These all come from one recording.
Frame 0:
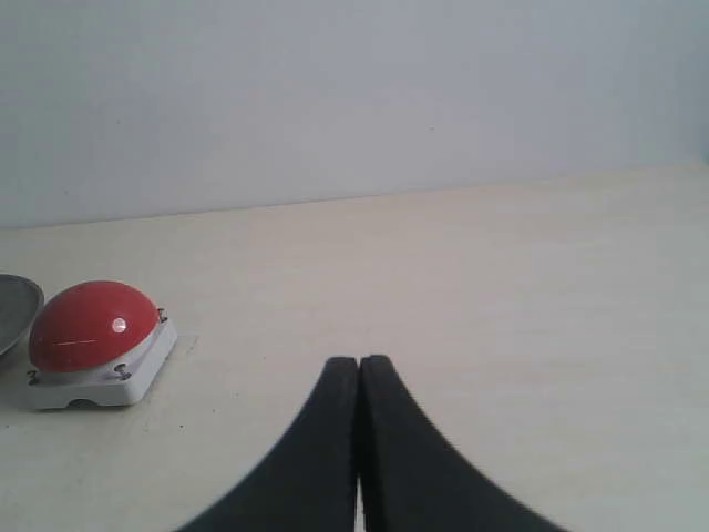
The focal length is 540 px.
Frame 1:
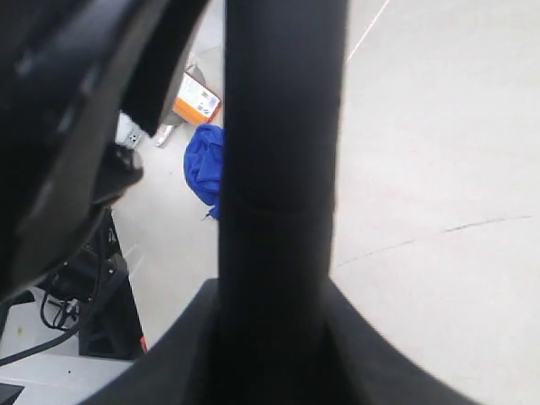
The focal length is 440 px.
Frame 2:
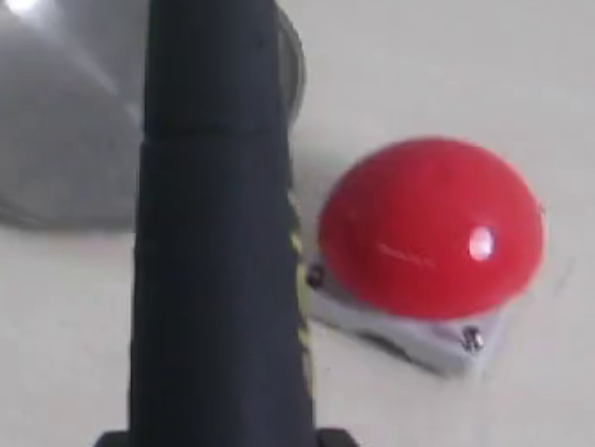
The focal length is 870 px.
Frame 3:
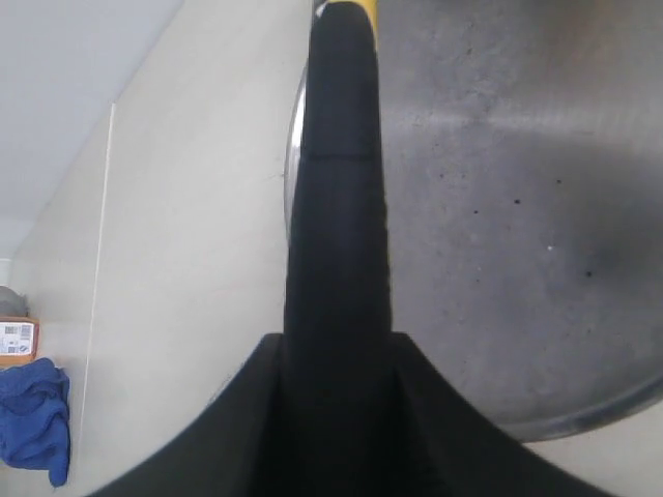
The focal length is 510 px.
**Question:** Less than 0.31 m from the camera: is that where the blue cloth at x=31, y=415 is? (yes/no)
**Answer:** No

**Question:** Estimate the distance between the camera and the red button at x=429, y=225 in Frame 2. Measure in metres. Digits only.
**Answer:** 0.348

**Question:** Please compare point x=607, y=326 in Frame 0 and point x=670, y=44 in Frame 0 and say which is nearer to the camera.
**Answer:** point x=607, y=326 in Frame 0

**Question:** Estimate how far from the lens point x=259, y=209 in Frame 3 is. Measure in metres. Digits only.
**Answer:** 0.305

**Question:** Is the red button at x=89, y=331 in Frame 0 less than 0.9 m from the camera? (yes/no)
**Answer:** Yes

